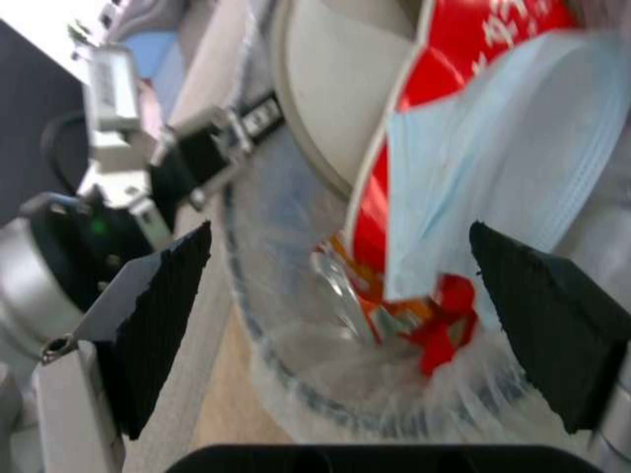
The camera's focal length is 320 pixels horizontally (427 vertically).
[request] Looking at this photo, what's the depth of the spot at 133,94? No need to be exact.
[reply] 0.18 meters.
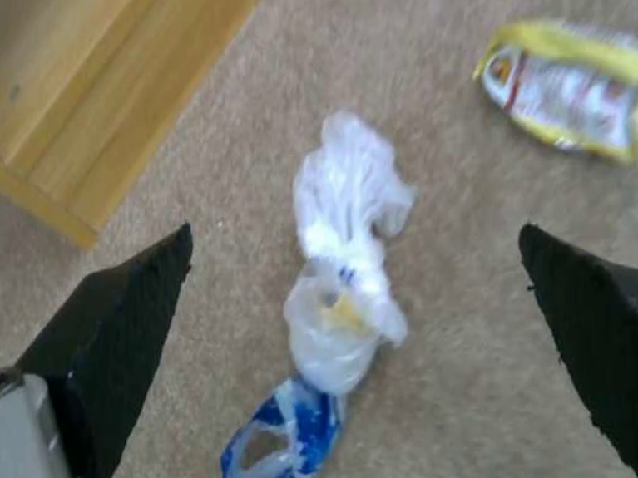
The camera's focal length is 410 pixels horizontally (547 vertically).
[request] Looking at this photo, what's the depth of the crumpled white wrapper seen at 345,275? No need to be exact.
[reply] 0.23 meters.
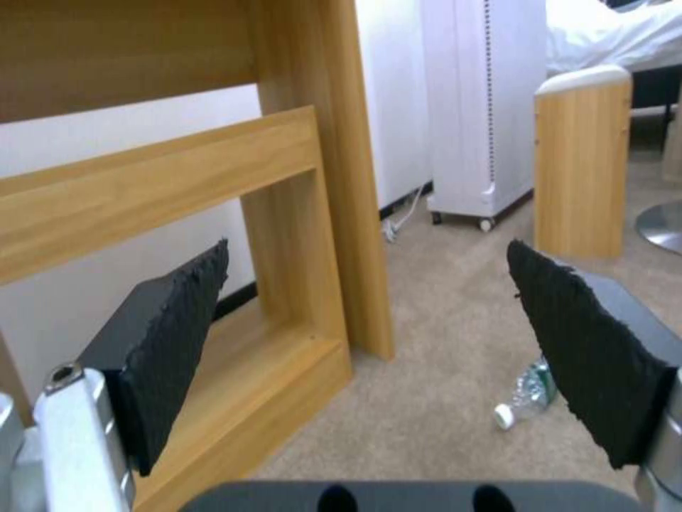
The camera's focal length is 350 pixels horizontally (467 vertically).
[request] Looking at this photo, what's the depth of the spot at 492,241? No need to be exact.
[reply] 1.30 meters.
